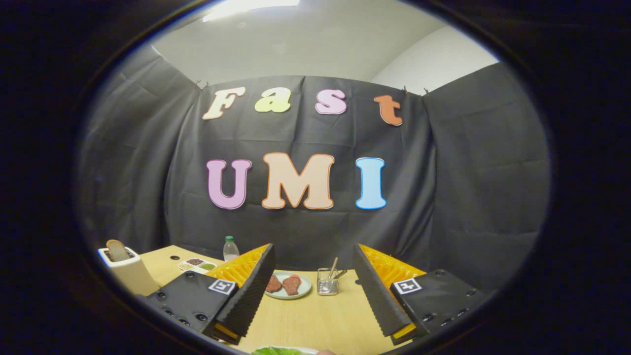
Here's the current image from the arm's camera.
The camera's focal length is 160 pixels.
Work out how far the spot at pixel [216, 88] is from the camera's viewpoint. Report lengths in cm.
89.6
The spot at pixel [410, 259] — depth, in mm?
837
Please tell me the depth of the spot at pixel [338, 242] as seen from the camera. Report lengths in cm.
80.8
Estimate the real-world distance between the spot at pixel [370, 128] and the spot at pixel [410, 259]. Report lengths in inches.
39.3
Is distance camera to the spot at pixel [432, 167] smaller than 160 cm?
yes
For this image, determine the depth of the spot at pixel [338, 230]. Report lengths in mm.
815
